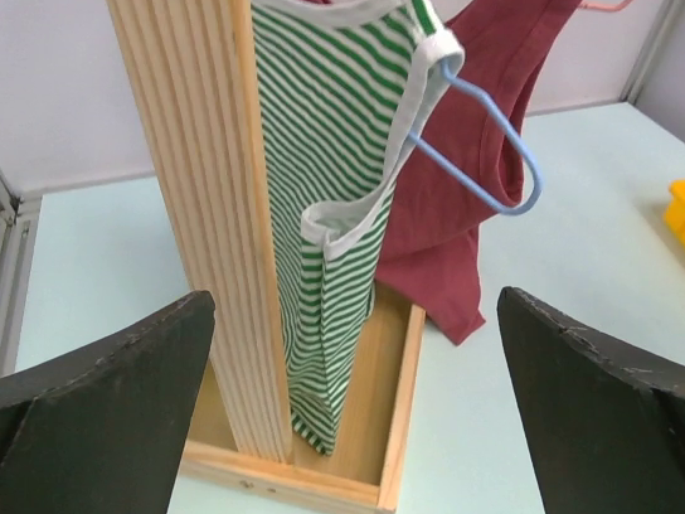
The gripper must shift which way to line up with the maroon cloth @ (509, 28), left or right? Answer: Right
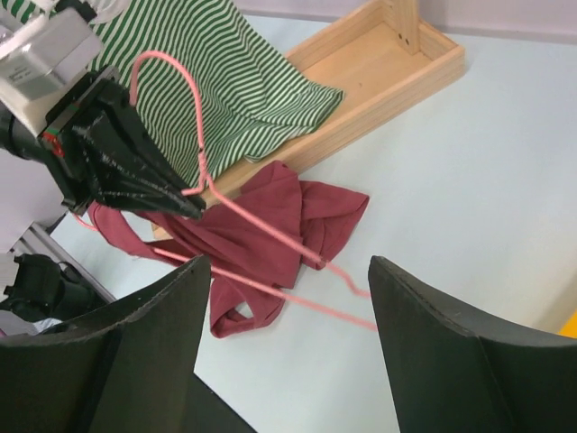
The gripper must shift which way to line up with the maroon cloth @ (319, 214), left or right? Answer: Right
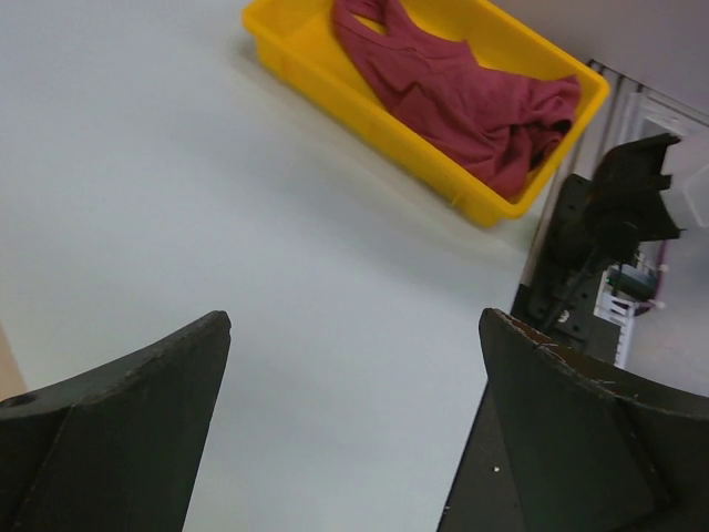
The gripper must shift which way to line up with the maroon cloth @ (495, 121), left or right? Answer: Right
